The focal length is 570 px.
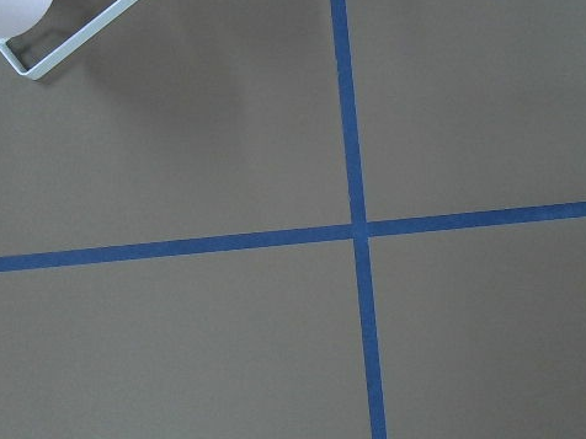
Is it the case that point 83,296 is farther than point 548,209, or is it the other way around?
point 83,296

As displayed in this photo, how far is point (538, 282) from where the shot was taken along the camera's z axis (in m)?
0.365

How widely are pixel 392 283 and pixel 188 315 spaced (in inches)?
5.34

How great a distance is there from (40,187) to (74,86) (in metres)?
0.071

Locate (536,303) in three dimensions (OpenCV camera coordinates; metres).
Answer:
(0.158, 0.055, 0.366)

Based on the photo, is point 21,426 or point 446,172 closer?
point 446,172

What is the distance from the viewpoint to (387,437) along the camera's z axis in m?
0.378

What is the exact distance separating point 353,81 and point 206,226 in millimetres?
136

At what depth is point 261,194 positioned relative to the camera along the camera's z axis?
37.8 cm

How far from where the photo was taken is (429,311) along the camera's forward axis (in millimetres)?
372

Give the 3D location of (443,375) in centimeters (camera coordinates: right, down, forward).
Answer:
(9.9, 10.3, 37.3)

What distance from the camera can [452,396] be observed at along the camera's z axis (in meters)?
0.373

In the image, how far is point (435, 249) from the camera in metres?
0.370

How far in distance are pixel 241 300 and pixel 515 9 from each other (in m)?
0.261

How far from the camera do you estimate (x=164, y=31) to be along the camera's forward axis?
37.9cm

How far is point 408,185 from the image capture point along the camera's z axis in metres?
0.370

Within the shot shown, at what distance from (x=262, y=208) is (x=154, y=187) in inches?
2.87

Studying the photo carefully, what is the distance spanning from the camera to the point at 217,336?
0.384 metres

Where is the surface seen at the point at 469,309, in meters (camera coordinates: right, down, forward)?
(0.115, 0.059, 0.370)

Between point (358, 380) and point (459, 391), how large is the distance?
0.218ft
